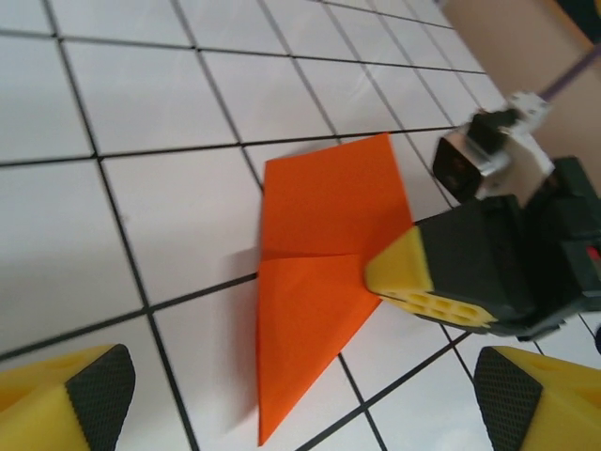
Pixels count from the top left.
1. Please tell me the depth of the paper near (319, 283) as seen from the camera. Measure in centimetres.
21.5 centimeters
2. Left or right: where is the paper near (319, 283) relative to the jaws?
right
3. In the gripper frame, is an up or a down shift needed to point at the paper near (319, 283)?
down
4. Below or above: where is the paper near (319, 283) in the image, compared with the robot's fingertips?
above
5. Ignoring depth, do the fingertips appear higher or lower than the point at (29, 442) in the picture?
higher
